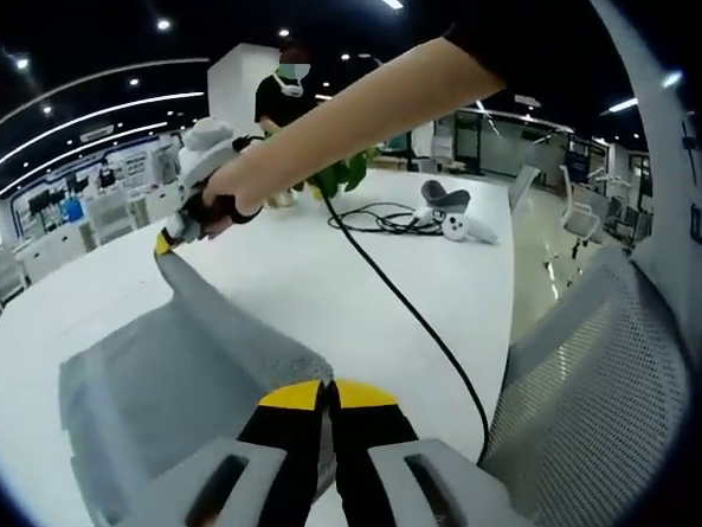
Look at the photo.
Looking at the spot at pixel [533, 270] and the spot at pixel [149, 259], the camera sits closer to the spot at pixel [149, 259].
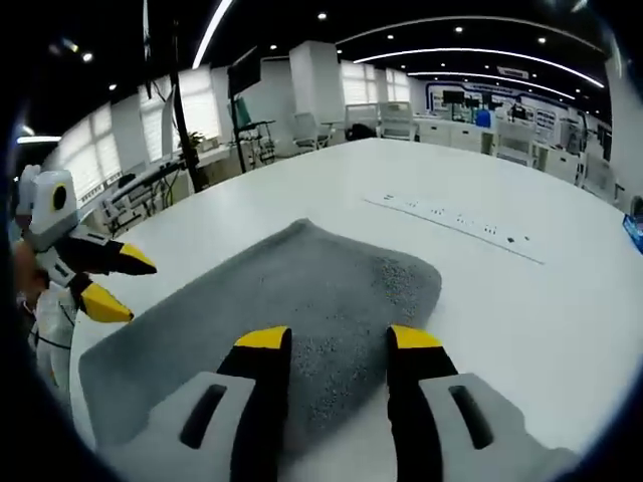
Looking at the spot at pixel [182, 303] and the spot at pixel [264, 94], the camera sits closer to the spot at pixel [182, 303].
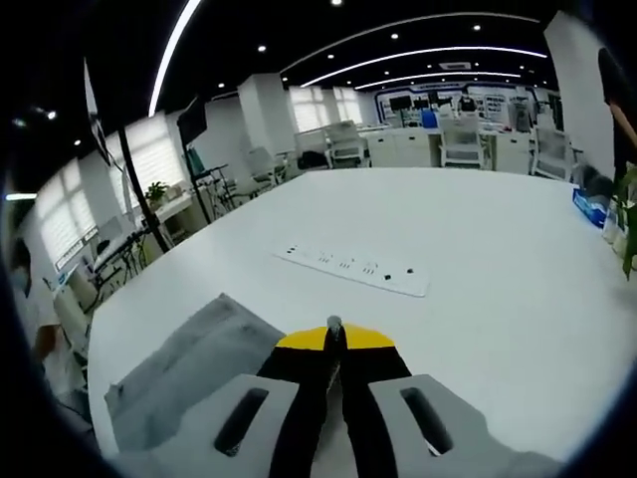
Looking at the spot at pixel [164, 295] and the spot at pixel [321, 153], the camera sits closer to the spot at pixel [164, 295].
